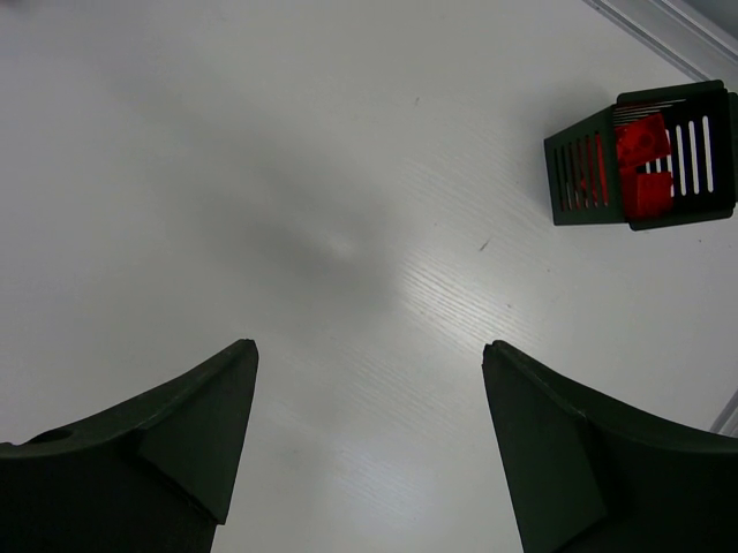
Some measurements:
**Question:** What's the fingertip-to-target distance if the target is the black basket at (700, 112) in centimeters? Format: JSON
**Answer:** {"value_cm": 29.8}

